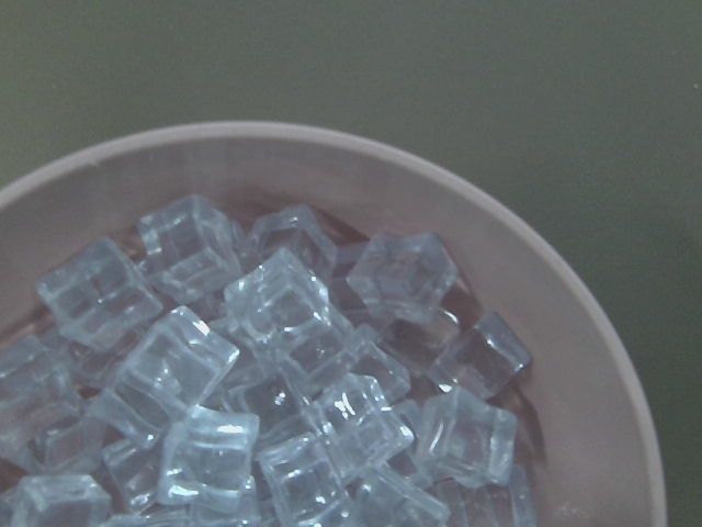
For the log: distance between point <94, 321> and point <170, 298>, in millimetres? 23 mm
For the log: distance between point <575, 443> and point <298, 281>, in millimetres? 114 mm
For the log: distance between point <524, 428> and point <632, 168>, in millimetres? 129 mm
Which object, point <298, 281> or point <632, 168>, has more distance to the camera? Point <632, 168>
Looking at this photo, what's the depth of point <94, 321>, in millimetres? 154 mm
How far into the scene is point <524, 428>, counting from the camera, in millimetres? 178 mm
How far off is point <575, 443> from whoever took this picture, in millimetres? 181 mm
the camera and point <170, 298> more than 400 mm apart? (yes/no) No
